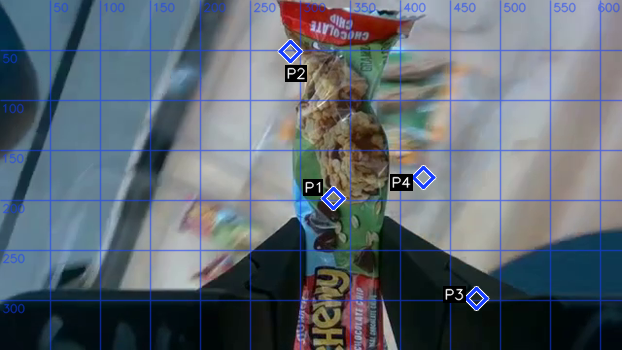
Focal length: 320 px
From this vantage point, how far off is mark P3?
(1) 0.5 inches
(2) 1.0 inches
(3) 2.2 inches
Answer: (3)
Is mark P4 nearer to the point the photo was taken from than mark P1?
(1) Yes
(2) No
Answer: (2)
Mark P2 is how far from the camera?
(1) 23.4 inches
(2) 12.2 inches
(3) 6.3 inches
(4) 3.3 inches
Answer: (2)
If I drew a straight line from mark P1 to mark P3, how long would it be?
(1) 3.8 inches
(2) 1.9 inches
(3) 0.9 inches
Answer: (2)
